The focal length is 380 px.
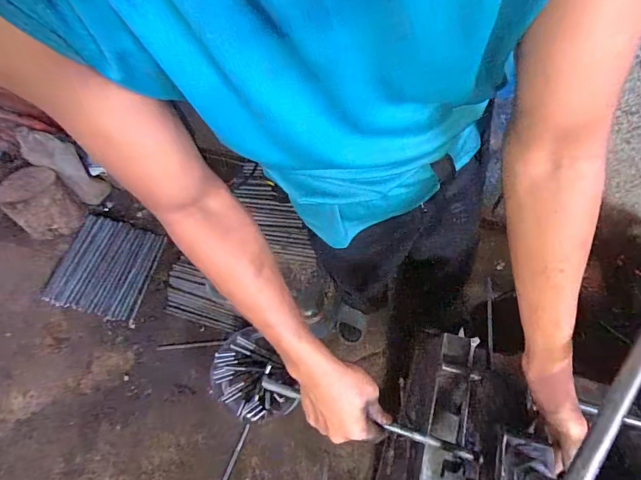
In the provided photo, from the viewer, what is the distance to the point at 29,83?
0.255 meters

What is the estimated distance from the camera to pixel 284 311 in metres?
0.421

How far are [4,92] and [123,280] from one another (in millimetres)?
804

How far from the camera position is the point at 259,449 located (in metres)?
1.187

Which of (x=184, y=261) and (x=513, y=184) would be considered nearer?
(x=513, y=184)

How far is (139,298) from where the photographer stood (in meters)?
1.427

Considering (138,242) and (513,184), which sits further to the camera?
(138,242)

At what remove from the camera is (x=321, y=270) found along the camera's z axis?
991mm

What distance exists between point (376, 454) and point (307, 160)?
105.2 cm

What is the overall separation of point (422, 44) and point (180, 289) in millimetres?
1245

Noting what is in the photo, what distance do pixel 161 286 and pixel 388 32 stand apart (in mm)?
1437

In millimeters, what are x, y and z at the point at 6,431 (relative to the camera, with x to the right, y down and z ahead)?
(-1006, 618, 1302)

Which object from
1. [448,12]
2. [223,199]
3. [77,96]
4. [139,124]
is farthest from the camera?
[223,199]

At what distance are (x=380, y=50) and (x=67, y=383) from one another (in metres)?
1.497

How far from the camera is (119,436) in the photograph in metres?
1.235

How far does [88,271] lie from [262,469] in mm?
900

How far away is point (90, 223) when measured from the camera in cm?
145.5

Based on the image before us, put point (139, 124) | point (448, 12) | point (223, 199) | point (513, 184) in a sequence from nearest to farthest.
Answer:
point (448, 12) < point (139, 124) < point (513, 184) < point (223, 199)

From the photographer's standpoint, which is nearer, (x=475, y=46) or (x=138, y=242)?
(x=475, y=46)

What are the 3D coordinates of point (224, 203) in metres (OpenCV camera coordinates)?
(-0.100, -0.039, 0.413)

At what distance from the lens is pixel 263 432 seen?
1.200 meters

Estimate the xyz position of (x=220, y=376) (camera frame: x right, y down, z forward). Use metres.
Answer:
(-0.259, 0.359, 1.021)

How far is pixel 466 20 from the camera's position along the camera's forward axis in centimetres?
22.6
